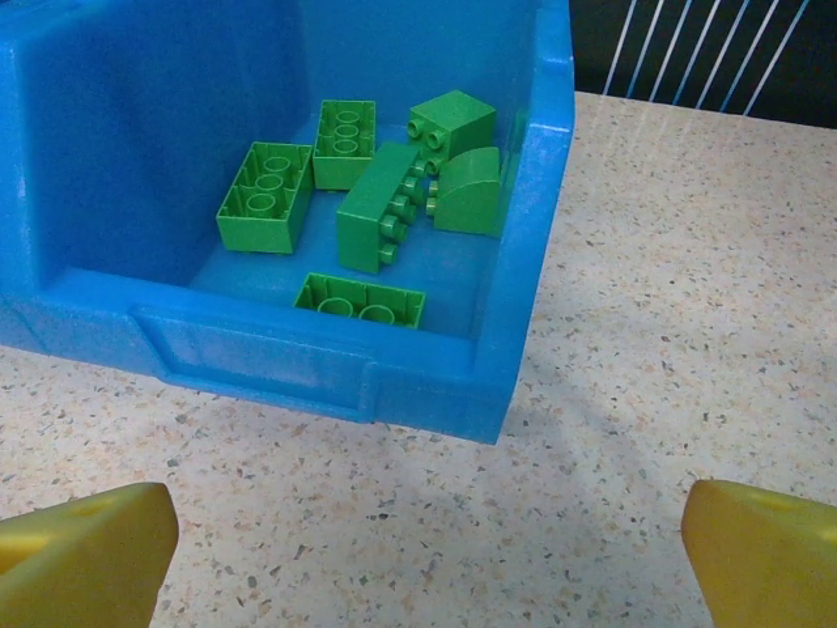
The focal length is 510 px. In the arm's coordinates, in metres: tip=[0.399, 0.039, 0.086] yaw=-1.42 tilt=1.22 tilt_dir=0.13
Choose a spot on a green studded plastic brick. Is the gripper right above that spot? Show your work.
Green studded plastic brick: pixel (263, 212)
Where the gripper would land: (408, 618)
Offset right in the image: about -0.070 m
Offset up in the image: about 0.155 m
Image right, in the arm's axes = (cos(yaw), sin(yaw)) = (cos(-1.42), sin(-1.42)) = (0.150, -0.989)
Image up, in the arm's axes = (-sin(yaw), cos(yaw)) = (0.989, 0.150)
Move = offset right * image right + offset up * image up = -0.070 * (0.150, -0.989) + 0.155 * (0.989, 0.150) = (0.143, 0.092) m
Goal = tip + move = (0.399, 0.039) + (0.143, 0.092) = (0.542, 0.131) m
Distance to move = sqrt(0.143^2 + 0.092^2) = 0.170 m
Lined up (within 0.02 m)? 0.170 >= 0.02, so no
